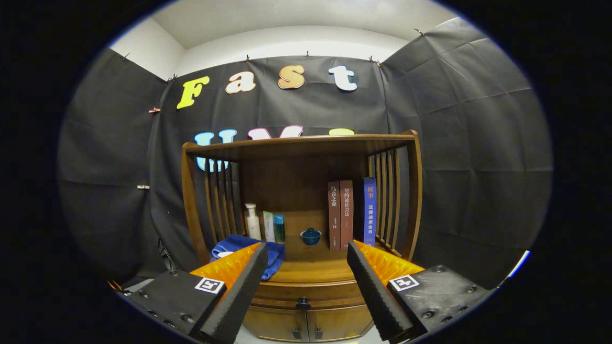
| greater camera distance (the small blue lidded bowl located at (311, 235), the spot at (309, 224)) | spot at (309, 224) |
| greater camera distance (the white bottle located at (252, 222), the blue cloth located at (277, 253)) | white bottle |
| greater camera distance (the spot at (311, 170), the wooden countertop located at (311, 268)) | spot at (311, 170) |
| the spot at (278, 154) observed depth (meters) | 0.509 |
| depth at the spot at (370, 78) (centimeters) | 111.4 |
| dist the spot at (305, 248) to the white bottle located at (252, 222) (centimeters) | 21.3 |
